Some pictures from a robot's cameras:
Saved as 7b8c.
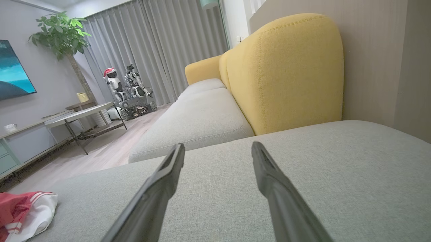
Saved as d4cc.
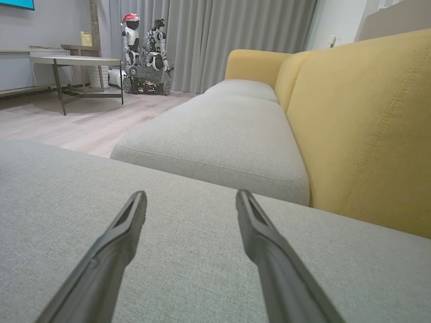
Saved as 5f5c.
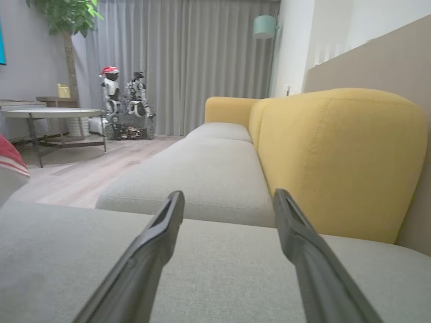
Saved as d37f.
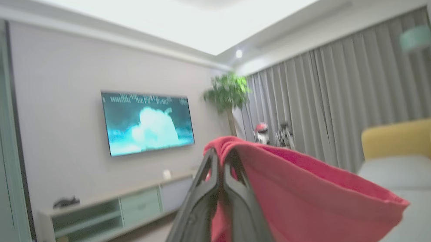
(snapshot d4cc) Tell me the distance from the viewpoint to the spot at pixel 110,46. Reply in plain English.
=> Roughly 3.65 metres.
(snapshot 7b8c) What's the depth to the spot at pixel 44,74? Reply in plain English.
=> The spot at pixel 44,74 sits about 2.46 metres away.
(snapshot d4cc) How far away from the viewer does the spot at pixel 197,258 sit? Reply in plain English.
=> Maybe 0.23 metres.
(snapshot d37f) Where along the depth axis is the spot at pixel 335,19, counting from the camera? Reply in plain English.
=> Roughly 3.32 metres from the viewpoint.
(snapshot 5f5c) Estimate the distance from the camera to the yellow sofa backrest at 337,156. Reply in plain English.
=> 0.51 metres, roughly.
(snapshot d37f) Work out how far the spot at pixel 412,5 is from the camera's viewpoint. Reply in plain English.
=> That's 2.72 metres.
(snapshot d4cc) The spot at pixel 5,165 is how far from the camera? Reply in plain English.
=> Roughly 0.35 metres from the viewpoint.
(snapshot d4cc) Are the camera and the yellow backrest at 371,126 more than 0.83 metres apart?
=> no
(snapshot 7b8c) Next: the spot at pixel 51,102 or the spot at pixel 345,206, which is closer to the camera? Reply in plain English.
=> Looks like the spot at pixel 345,206.
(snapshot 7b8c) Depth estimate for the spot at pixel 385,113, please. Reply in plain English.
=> Around 0.45 metres.
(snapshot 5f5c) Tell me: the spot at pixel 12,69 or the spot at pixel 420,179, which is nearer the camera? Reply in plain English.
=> Pretty sure it's the spot at pixel 420,179.
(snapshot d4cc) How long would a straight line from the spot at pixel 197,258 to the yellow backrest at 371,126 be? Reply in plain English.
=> It comes to 0.41 metres.
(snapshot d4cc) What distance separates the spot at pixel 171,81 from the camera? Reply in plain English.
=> The depth is 3.45 metres.
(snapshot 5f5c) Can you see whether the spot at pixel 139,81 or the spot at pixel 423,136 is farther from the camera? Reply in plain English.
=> The spot at pixel 139,81 is more distant.
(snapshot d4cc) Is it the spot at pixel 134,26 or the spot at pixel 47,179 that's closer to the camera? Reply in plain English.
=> The spot at pixel 47,179, it seems.
